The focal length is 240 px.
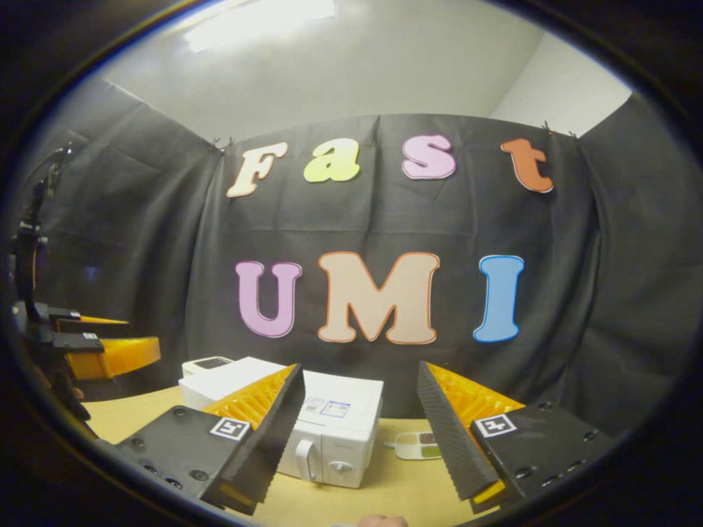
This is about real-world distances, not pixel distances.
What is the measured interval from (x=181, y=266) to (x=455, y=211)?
1125mm

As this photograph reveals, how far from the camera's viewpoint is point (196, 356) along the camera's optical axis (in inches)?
32.31

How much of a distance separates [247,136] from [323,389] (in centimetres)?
160.5

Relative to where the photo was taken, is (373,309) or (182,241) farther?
(182,241)

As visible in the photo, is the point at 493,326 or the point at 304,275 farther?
the point at 304,275

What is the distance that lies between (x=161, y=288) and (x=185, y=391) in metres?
0.631

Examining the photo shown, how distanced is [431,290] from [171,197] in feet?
3.826

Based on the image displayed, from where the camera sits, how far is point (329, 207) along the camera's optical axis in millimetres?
797

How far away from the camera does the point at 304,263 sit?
78.0 centimetres

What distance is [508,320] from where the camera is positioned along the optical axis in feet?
1.956

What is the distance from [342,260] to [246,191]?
584 mm

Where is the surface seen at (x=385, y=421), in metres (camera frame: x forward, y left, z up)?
(0.618, -0.107, -0.602)

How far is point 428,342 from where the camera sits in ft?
2.112

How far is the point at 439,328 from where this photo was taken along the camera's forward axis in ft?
2.113

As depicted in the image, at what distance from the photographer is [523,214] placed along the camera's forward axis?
62.5cm

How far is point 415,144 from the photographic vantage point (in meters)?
0.772

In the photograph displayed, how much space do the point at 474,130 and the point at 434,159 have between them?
0.894 ft

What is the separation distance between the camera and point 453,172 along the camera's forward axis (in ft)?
2.342

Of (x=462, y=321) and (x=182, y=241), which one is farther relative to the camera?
(x=182, y=241)

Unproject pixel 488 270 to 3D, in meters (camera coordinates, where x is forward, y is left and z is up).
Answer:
(0.635, -0.420, -0.022)

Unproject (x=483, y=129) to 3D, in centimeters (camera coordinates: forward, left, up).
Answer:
(70.4, -53.3, 63.3)
